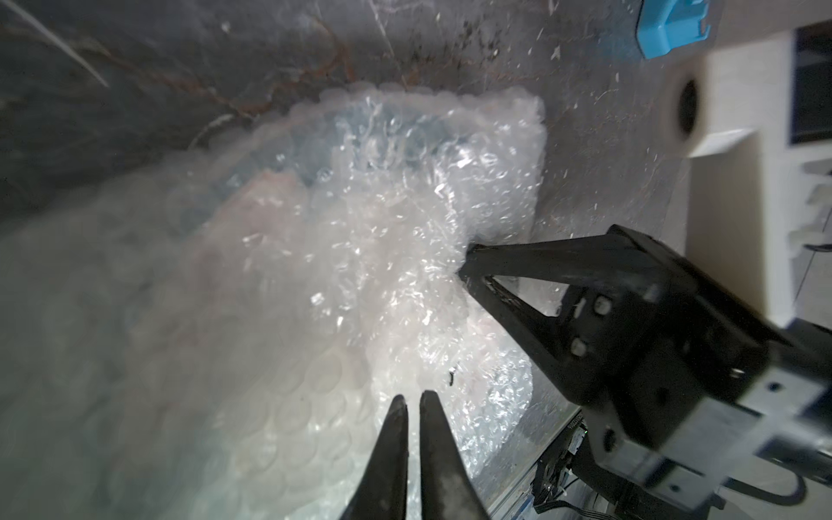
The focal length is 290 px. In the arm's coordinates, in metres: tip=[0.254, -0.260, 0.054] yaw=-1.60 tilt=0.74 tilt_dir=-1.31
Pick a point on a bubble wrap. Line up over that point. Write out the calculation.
Bubble wrap: at (235, 295)
Going straight down, the gripper lands at: (360, 365)
Error right in the picture ≈ -0.038 m
Error up in the picture ≈ 0.039 m
Picture right, in the arm's axes = (cos(yaw), sin(yaw)) = (cos(-1.60), sin(-1.60)) = (-0.029, -1.000)
Picture up, in the arm's axes = (-sin(yaw), cos(yaw)) = (1.000, -0.029)
Move = error right × picture right + error up × picture up = -0.038 × (-0.029, -1.000) + 0.039 × (1.000, -0.029) = (0.040, 0.037) m
Goal = tip + move = (0.254, -0.260) + (0.040, 0.037) = (0.294, -0.223) m
Distance to move = √(0.040² + 0.037²) = 0.054 m
Lined up already (within 0.02 m)? 0.054 ≥ 0.02, so no
